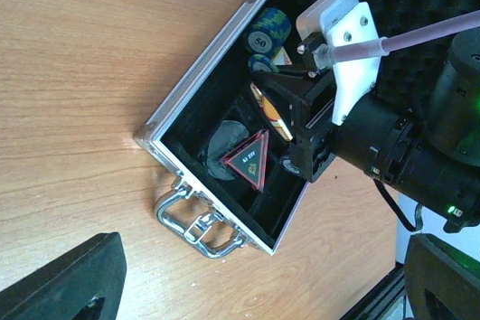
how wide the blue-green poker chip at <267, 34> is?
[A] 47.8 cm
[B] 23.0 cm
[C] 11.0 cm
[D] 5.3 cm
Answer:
D
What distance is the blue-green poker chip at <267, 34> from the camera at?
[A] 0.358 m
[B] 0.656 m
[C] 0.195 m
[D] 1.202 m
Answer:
A
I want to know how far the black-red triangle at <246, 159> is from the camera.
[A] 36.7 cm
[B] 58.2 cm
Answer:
A
